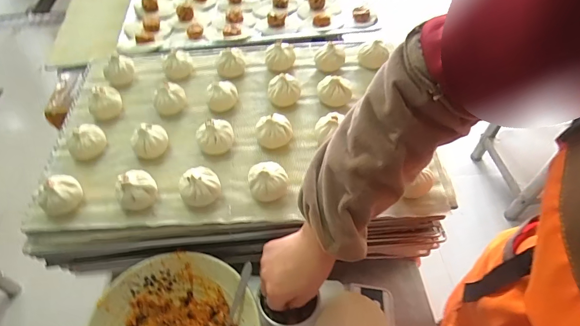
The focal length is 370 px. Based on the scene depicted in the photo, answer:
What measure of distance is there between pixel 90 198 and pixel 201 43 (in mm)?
423

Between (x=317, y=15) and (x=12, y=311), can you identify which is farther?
(x=12, y=311)

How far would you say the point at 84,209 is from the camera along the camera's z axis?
0.50 m

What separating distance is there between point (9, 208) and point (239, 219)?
55.55 inches

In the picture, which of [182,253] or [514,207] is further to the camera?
[514,207]

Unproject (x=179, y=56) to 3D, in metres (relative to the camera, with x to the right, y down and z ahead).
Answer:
(-0.200, -0.191, 0.659)

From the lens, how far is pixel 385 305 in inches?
20.75

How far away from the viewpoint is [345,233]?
39.3 cm

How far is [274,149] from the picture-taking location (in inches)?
22.24

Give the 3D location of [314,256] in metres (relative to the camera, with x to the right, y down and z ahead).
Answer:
(0.028, 0.111, 0.430)

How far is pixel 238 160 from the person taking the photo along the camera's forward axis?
0.55 meters

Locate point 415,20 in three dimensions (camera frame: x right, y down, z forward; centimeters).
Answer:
(84.8, -96.3, 259.6)

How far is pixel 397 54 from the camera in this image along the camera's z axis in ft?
1.19

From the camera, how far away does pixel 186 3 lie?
2.936 feet

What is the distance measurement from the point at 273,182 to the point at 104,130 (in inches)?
12.18

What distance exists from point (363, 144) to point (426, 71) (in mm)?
87

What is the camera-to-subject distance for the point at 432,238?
585mm

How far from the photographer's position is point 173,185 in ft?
1.71

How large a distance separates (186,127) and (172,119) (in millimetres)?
29

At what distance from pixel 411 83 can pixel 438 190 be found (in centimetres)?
23.0

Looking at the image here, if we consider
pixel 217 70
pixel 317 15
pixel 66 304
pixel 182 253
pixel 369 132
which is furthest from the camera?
pixel 66 304

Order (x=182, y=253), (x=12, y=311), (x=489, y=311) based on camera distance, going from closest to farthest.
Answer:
(x=489, y=311) < (x=182, y=253) < (x=12, y=311)
